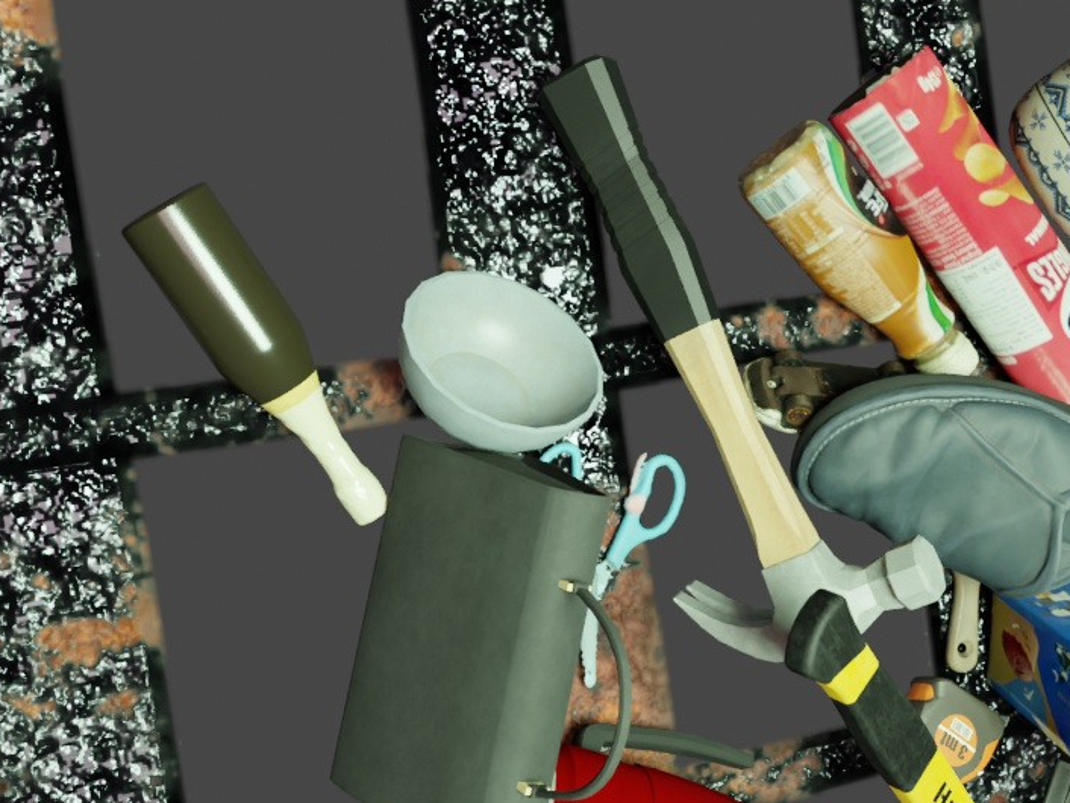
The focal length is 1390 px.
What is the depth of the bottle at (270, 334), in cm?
67.9
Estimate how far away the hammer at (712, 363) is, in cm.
72.2
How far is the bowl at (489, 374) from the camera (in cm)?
69.6
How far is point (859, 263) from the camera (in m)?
0.74
